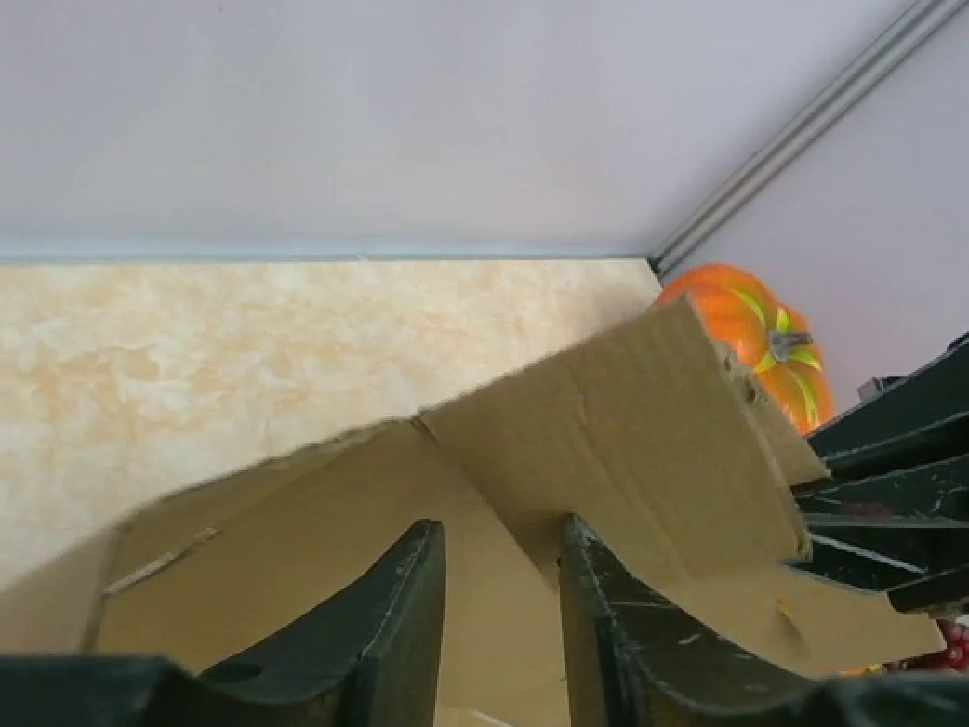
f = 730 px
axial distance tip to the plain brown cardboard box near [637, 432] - 1cm
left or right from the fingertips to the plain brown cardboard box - right
